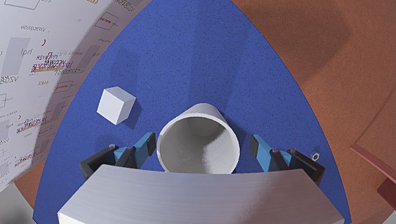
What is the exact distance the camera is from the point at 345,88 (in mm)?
839

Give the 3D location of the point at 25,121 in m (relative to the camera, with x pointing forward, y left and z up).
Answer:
(0.481, 0.841, -0.042)

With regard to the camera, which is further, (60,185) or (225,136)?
(60,185)

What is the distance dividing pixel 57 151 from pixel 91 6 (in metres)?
0.472

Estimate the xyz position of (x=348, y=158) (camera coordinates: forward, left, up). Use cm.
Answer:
(95.9, -130.9, -40.2)

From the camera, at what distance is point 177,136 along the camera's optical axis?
20.8 centimetres

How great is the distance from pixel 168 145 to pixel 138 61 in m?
0.149

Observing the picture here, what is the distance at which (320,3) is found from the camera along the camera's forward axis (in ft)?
2.357

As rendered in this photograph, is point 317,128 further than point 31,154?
No

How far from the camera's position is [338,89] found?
84.8 cm

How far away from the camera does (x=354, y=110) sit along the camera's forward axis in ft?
2.840

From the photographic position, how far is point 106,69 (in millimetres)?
251

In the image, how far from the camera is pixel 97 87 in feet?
0.855

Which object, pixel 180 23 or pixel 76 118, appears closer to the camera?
pixel 180 23

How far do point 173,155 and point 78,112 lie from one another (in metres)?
0.243

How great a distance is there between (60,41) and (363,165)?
7.652ft

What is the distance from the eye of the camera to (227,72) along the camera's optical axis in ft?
0.777
